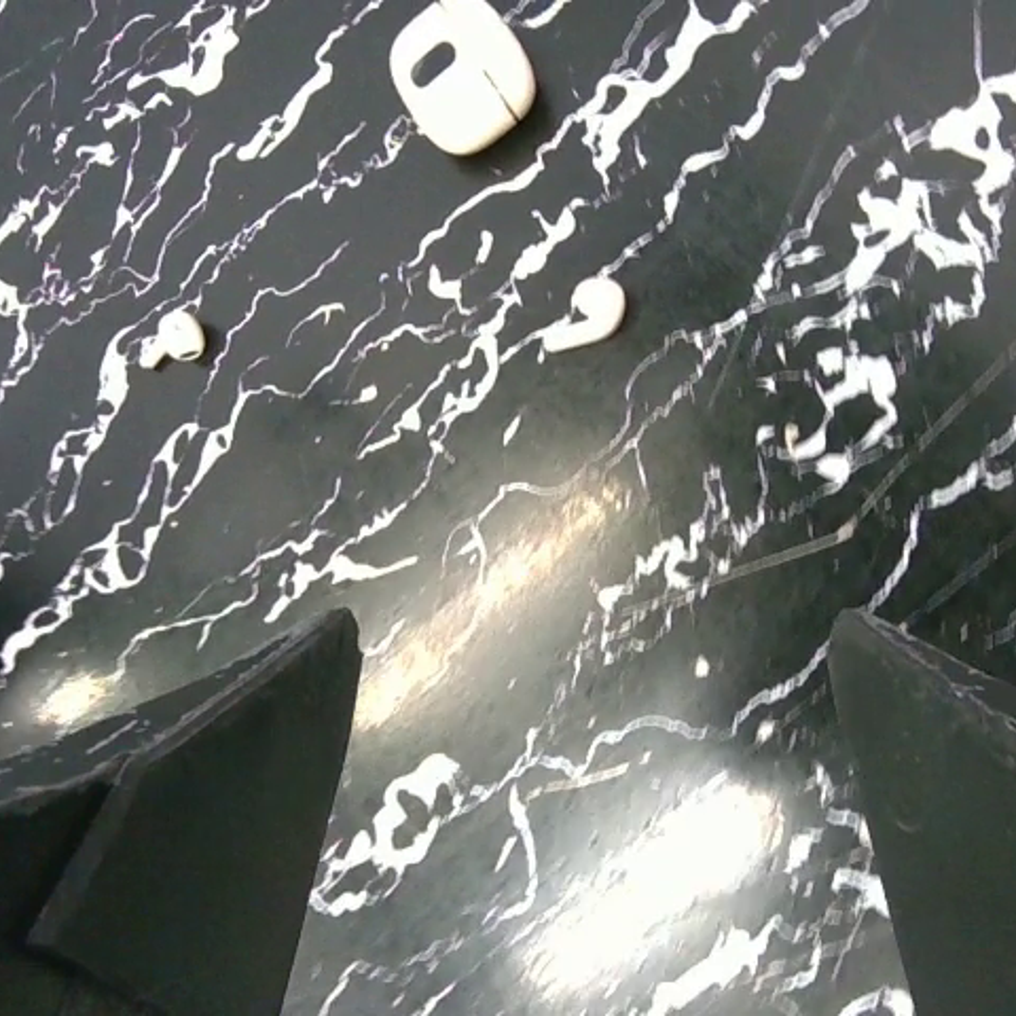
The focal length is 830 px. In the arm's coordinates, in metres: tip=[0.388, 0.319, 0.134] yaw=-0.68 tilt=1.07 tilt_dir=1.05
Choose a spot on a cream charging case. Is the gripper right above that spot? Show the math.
Cream charging case: at (464, 75)
Going straight down, the gripper lands at: (697, 639)
Gap right in the picture ≈ -0.069 m
Gap up in the picture ≈ 0.191 m
Picture right, in the arm's axes = (cos(yaw), sin(yaw)) = (cos(-0.68), sin(-0.68)) = (0.778, -0.629)
Picture up, in the arm's axes = (-sin(yaw), cos(yaw)) = (0.629, 0.778)
Move = gap right × picture right + gap up × picture up = -0.069 × (0.778, -0.629) + 0.191 × (0.629, 0.778) = (0.066, 0.192) m
Goal = tip + move = (0.388, 0.319) + (0.066, 0.192) = (0.454, 0.511) m
Length of the move = √(0.066² + 0.192²) = 0.203 m
Lined up (within 0.02 m)? 0.203 ≥ 0.02, so no
